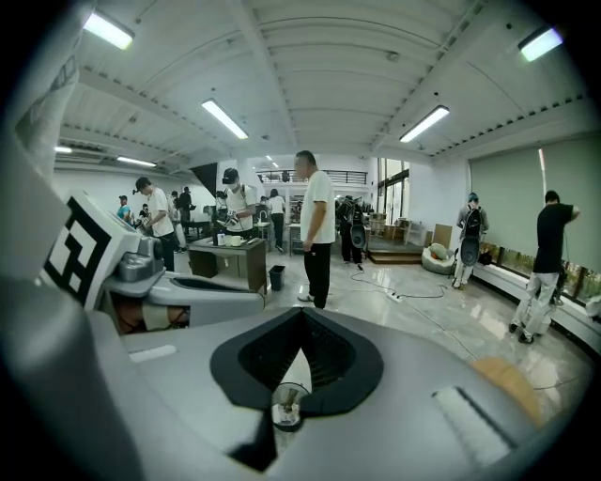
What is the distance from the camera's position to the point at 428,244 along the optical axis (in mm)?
3208

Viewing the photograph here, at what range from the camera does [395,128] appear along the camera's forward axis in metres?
2.01

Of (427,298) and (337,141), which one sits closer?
(427,298)

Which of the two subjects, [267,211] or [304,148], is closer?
[304,148]

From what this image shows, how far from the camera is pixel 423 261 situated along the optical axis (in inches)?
99.59

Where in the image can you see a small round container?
[286, 411]

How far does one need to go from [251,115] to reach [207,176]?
3054 millimetres

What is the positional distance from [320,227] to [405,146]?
3484 mm

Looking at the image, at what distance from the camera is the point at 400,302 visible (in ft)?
5.00

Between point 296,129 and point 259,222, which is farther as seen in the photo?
point 259,222

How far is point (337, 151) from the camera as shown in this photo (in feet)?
10.30

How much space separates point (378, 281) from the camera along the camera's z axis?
6.976 ft

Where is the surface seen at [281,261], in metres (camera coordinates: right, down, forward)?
(-0.473, 0.485, 3.060)

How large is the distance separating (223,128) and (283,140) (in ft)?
4.52

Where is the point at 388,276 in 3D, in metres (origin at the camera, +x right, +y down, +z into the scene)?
(1.530, 0.667, 2.283)

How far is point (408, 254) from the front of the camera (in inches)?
120.60

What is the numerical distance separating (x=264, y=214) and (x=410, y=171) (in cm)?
489.5

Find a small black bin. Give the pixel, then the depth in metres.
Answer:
[275, 277], 1.832 metres

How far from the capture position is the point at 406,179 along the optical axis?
4.57m

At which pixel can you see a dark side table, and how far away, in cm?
(236, 258), 175.4 cm
